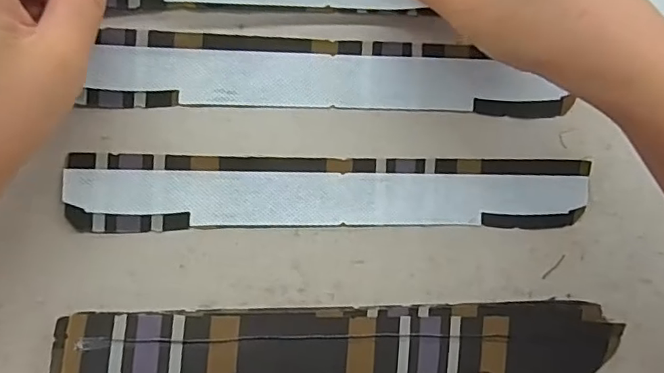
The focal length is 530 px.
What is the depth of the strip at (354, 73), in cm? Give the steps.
Edges: (88, 86), (575, 99)
True size ≈ 24.6 cm
Size in the image = √((575 − 88)² + (99 − 86)²) = 487 px
Depth = focal length × true size / size in the image = 530 × 24.6 / 487 = 26.8 cm
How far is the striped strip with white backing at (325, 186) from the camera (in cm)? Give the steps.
Edges: (62, 192), (587, 192)
True size ≈ 26.5 cm
Size in the image = 587 − 62 = 525 px
Depth = focal length × true size / size in the image = 530 × 26.5 / 525 = 26.8 cm
